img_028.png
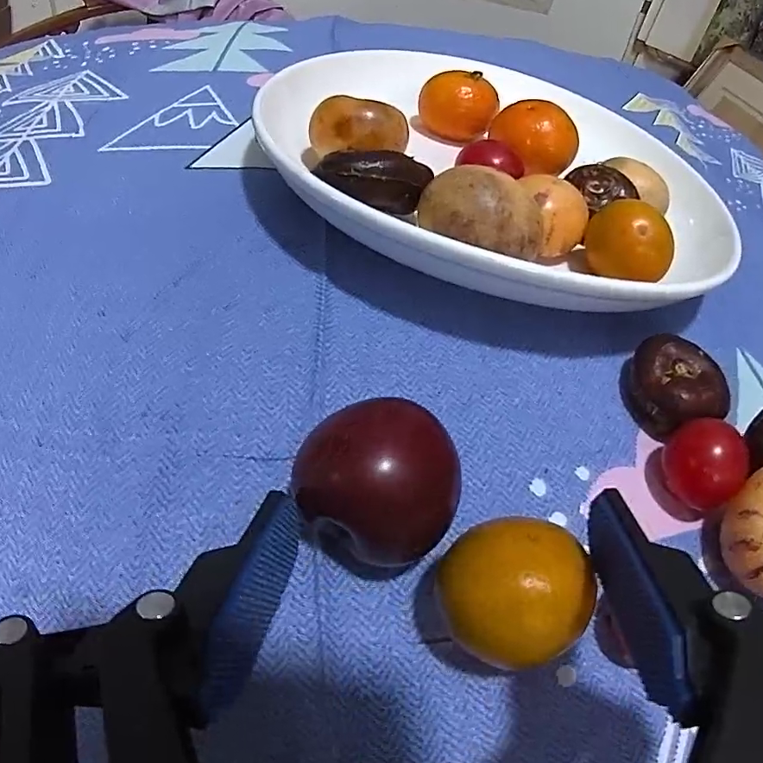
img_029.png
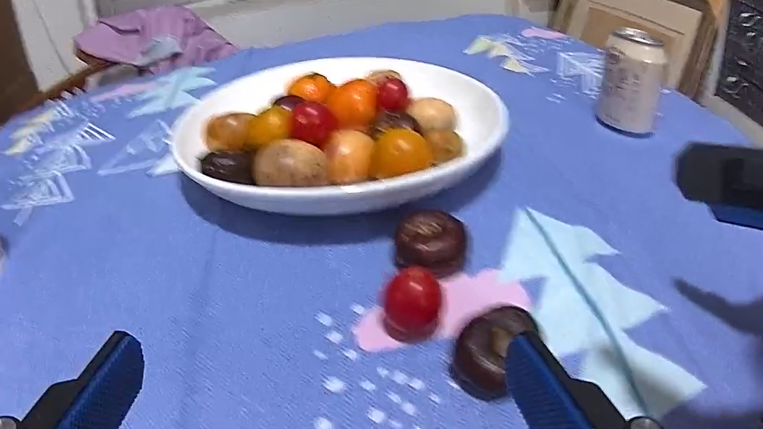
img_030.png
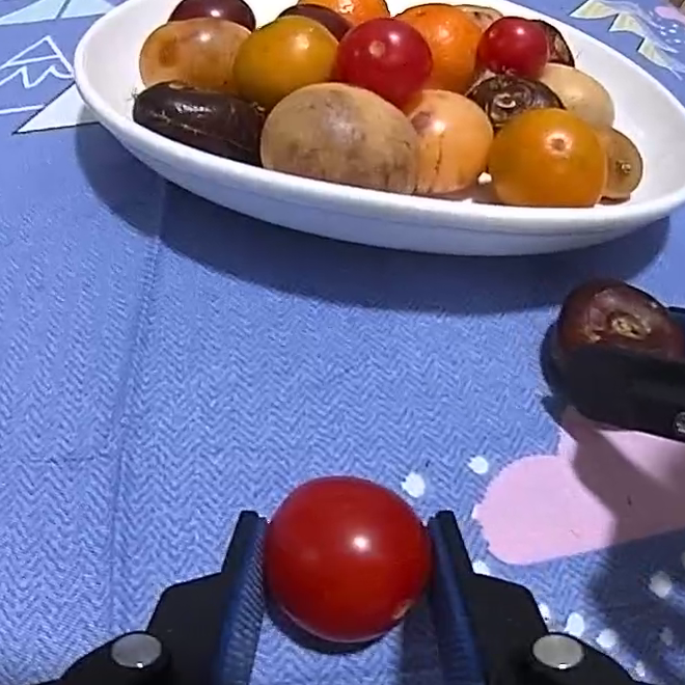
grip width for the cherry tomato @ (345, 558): 3 centimeters
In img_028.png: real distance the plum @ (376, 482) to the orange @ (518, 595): 4 centimeters
